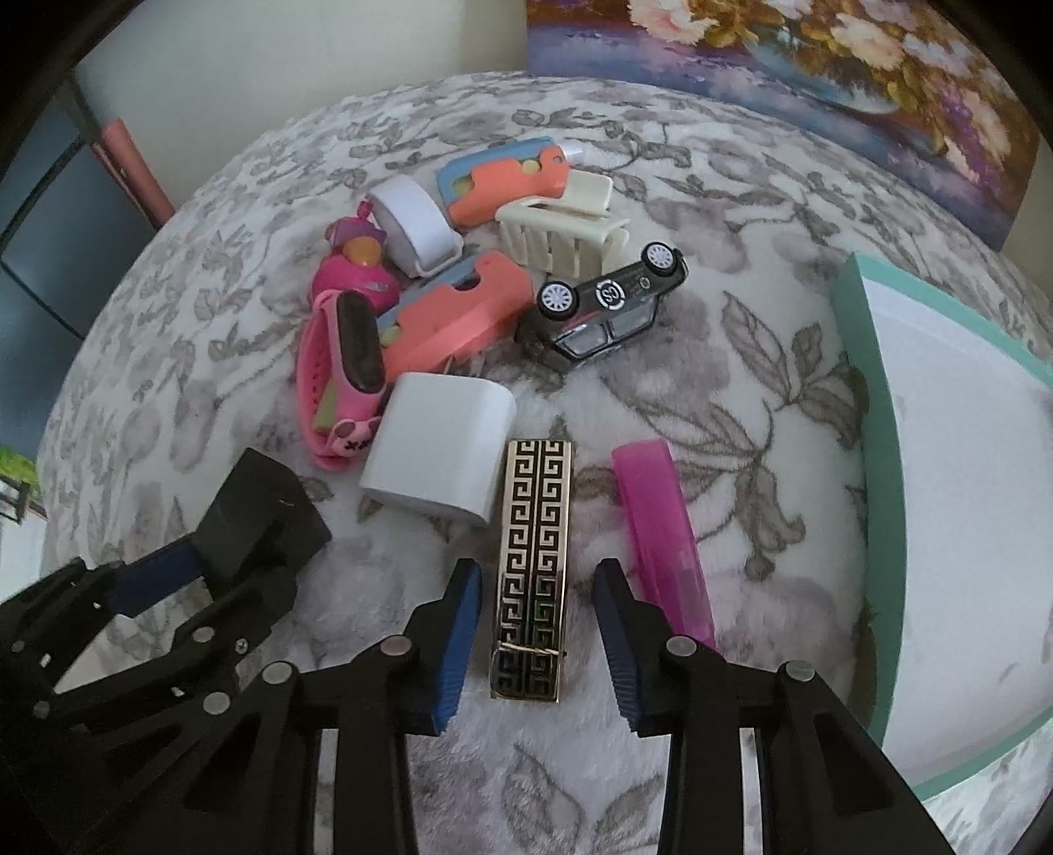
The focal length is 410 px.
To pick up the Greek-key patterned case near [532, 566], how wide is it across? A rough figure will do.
2 cm
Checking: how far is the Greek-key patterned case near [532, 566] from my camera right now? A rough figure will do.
11 cm
